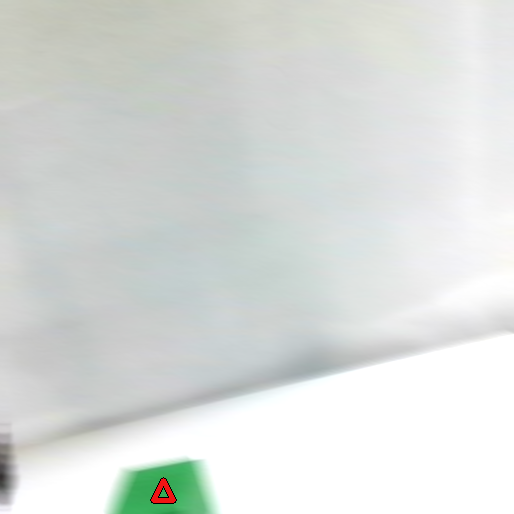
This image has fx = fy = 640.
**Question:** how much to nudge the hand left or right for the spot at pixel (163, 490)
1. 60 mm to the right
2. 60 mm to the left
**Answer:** 2

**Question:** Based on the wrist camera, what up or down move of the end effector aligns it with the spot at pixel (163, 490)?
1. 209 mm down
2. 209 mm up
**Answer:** 1

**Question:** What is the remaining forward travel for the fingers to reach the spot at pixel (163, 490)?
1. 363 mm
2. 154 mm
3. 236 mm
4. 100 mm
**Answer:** 3

